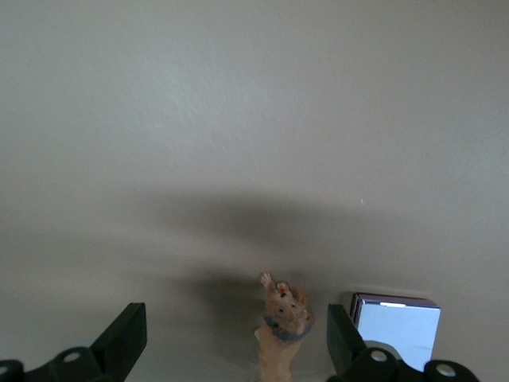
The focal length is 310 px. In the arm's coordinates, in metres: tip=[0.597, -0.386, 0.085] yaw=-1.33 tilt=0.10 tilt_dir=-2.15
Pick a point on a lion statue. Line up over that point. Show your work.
Lion statue: pixel (281, 326)
Where the gripper would land: (236, 251)
Error right in the image ≈ 0.029 m
Error up in the image ≈ -0.030 m
Image right, in the arm's axes = (cos(yaw), sin(yaw)) = (cos(-1.33), sin(-1.33)) = (0.238, -0.971)
Image up, in the arm's axes = (-sin(yaw), cos(yaw)) = (0.971, 0.238)
Move = error right × image right + error up × image up = 0.029 × (0.238, -0.971) + (-0.030) × (0.971, 0.238) = (-0.022, -0.035) m
New position = tip + move = (0.597, -0.386) + (-0.022, -0.035) = (0.575, -0.421) m
Distance to move = √((-0.022)² + (-0.035)²) = 0.041 m
Lined up before moving (within 0.02 m)? 0.041 ≥ 0.02, so no
